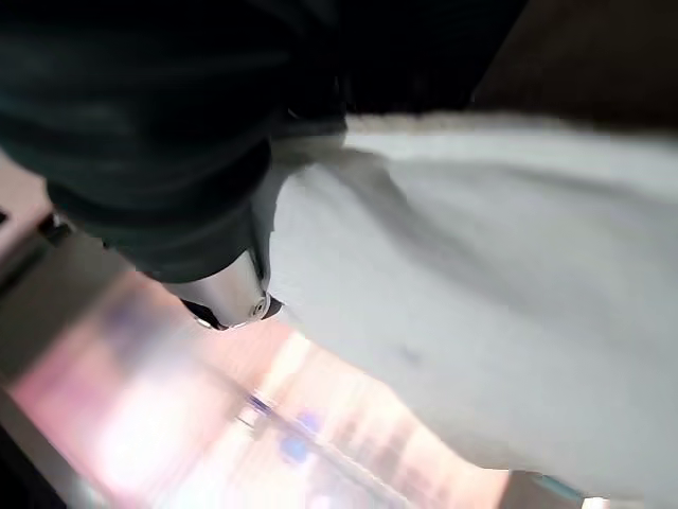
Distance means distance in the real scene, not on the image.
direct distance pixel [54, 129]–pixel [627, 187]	113 mm.
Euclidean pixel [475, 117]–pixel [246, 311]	108 mm.
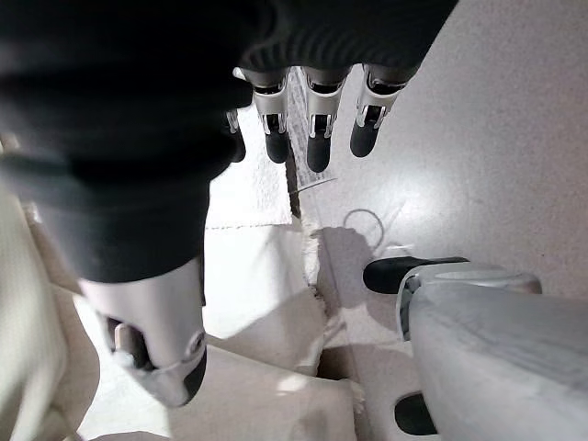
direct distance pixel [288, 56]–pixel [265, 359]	395 mm.
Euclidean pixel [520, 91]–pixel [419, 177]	232 mm.
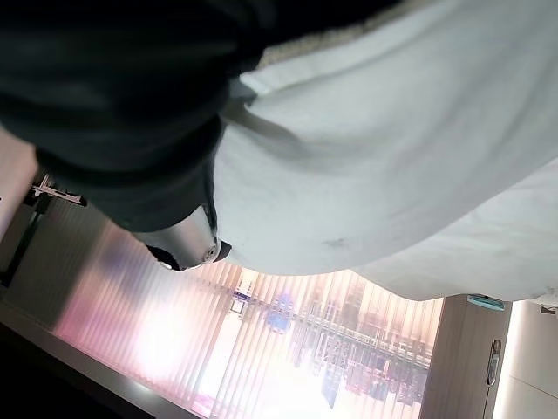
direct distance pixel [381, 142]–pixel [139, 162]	92 mm.
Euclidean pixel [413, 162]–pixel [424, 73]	37 mm.
